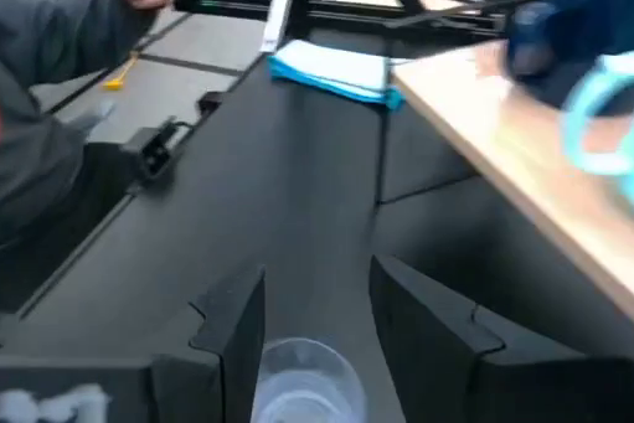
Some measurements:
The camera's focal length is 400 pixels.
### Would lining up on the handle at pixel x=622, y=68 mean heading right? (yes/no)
yes

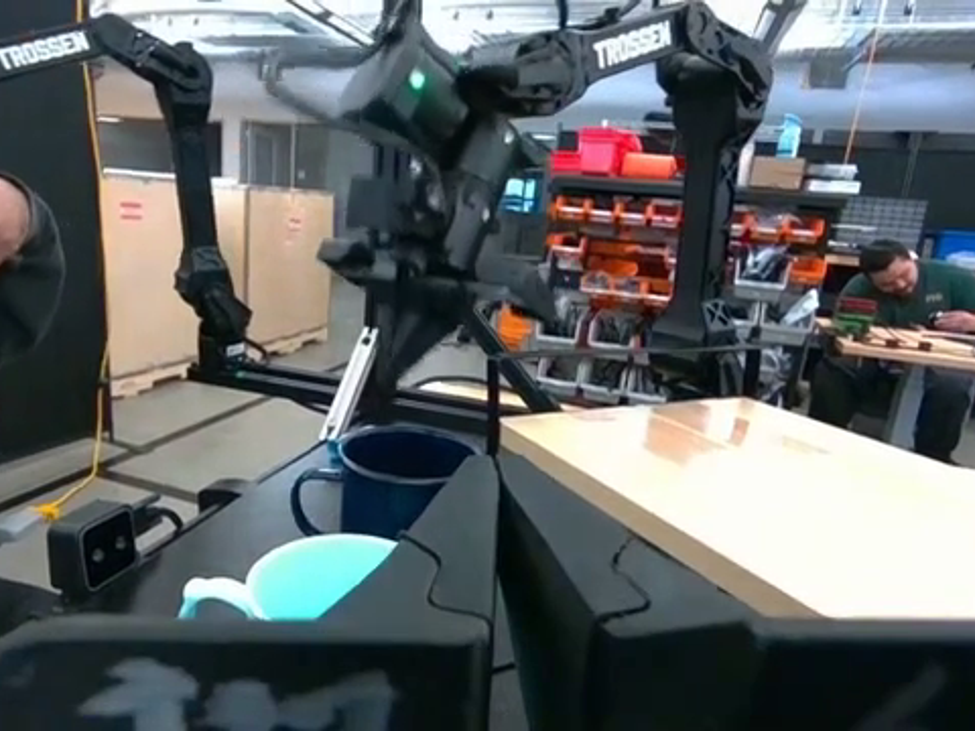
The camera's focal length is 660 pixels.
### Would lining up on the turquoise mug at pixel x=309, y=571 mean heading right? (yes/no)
no

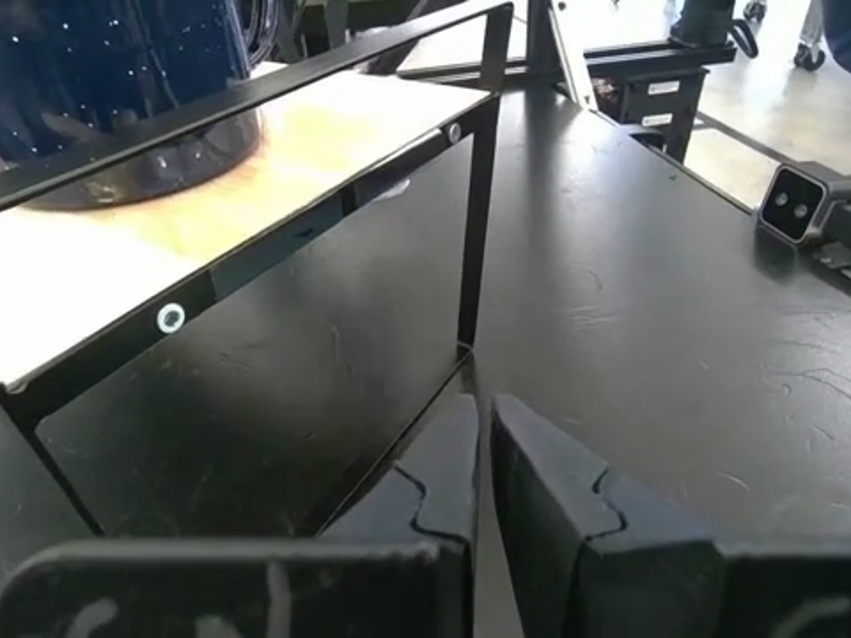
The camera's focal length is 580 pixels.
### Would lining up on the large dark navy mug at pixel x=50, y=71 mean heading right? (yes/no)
no

